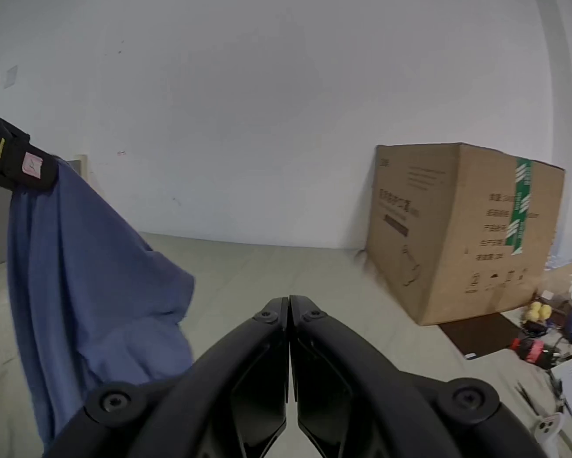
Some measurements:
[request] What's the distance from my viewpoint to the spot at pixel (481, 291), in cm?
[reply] I'd estimate 57.6 centimetres.
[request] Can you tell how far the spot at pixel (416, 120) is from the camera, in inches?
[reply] Maybe 39.3 inches.
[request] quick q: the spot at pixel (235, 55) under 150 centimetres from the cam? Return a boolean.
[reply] True
